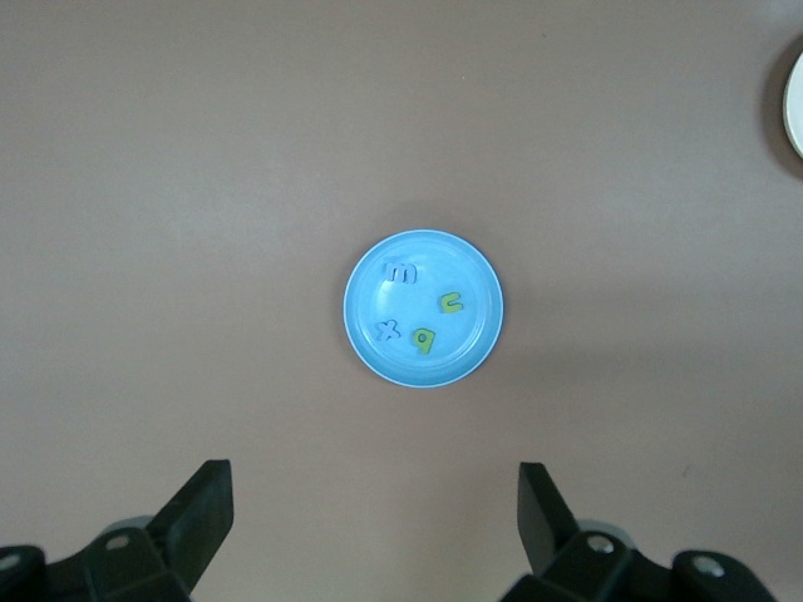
> For my lab report, what is the width of the blue plate at <422, 304>, in cm?
19.9
